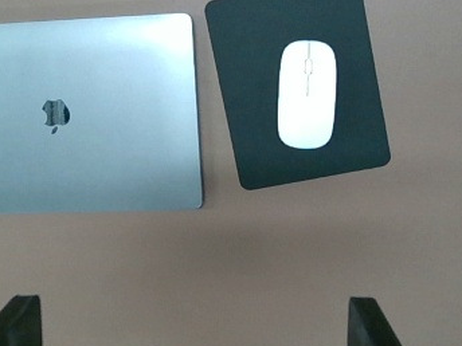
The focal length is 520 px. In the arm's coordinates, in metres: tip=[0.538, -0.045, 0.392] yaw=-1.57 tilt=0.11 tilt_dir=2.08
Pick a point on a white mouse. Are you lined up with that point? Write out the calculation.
White mouse: pixel (309, 67)
Spot straight below the gripper: (253, 118)
Gap right in the image ≈ 0.059 m
Gap up in the image ≈ 0.054 m
Image right, in the arm's axes = (cos(yaw), sin(yaw)) = (cos(-1.57), sin(-1.57)) = (0.001, -1.000)
Image up, in the arm's axes = (-sin(yaw), cos(yaw)) = (1.000, 0.001)
Move = gap right · image right + gap up · image up = 0.059 · (0.001, -1.000) + 0.054 · (1.000, 0.001) = (0.054, -0.059) m
Goal = tip + move = (0.538, -0.045) + (0.054, -0.059) = (0.592, -0.104) m
Length of the move = √(0.054² + (-0.059)²) = 0.080 m
Lined up (within 0.02 m)? 0.080 ≥ 0.02, so no
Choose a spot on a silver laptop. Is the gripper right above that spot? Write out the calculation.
Silver laptop: pixel (58, 114)
Spot straight below the gripper: (253, 118)
Gap right in the image ≈ -0.211 m
Gap up in the image ≈ 0.008 m
Image right, in the arm's axes = (cos(yaw), sin(yaw)) = (cos(-1.57), sin(-1.57)) = (0.001, -1.000)
Image up, in the arm's axes = (-sin(yaw), cos(yaw)) = (1.000, 0.001)
Move = gap right · image right + gap up · image up = -0.211 · (0.001, -1.000) + 0.008 · (1.000, 0.001) = (0.008, 0.211) m
Goal = tip + move = (0.538, -0.045) + (0.008, 0.211) = (0.546, 0.166) m
Length of the move = √(0.008² + 0.211²) = 0.211 m
Lined up (within 0.02 m)? 0.211 ≥ 0.02, so no
